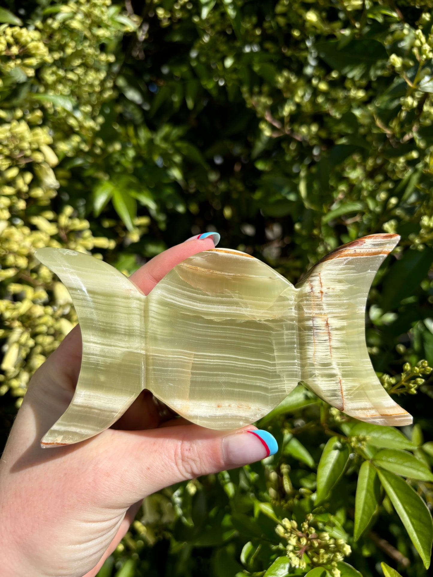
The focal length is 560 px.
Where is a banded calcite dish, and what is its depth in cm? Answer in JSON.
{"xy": [221, 338], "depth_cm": 23.9}
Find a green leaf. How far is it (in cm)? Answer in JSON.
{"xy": [365, 498], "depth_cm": 25.9}
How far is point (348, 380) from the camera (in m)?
0.236
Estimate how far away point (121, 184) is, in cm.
33.9
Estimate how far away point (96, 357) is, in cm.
23.9
